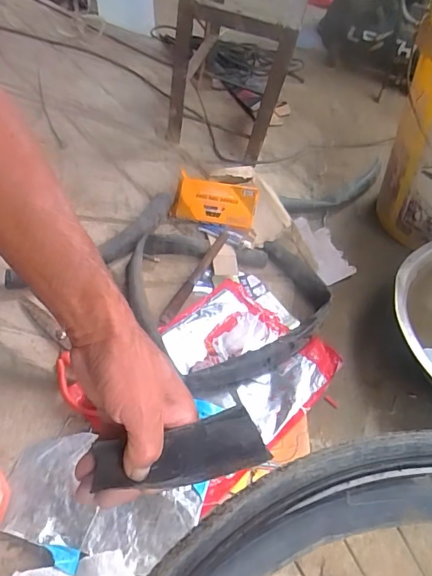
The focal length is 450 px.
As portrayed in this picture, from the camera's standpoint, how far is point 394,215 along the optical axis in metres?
0.879

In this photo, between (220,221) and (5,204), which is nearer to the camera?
(5,204)

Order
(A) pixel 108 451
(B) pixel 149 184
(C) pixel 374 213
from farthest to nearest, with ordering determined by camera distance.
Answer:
(C) pixel 374 213, (B) pixel 149 184, (A) pixel 108 451

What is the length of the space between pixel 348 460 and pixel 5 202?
1.035ft

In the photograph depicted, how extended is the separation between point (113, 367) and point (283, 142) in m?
0.921

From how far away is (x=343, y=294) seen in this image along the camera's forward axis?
0.782 metres

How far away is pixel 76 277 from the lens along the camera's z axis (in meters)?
0.320

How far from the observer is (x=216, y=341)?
0.672m

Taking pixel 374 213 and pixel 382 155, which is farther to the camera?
pixel 382 155

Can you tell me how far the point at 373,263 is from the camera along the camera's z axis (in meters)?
0.841

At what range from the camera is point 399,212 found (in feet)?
2.815

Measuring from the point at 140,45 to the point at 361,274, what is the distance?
0.910 meters

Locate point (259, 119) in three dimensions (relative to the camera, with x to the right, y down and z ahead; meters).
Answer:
(0.088, -0.338, 0.911)

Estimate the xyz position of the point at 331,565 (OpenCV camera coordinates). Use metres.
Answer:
(0.122, 0.295, 0.482)

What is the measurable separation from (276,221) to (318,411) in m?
0.357

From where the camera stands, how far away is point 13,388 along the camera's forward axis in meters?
0.601

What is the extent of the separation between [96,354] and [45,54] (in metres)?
1.040

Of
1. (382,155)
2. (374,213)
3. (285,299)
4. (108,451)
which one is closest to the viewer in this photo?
(108,451)

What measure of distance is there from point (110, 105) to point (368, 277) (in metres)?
0.678

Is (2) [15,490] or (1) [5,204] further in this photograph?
(2) [15,490]

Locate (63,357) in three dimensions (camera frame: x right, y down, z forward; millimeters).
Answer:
(-202, 93, 604)

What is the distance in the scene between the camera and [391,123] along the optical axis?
4.181 feet

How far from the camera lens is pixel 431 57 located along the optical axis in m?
0.714
